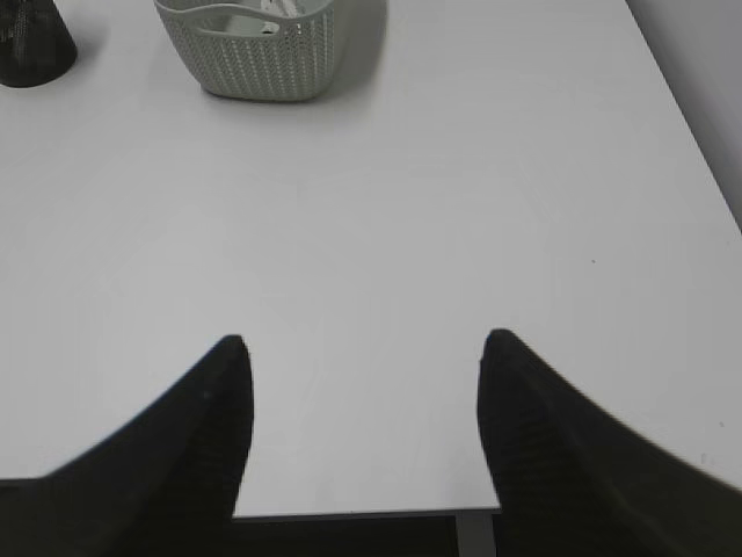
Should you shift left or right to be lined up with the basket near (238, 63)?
Left, as far as I can tell.
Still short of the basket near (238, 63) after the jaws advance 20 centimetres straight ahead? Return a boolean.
true
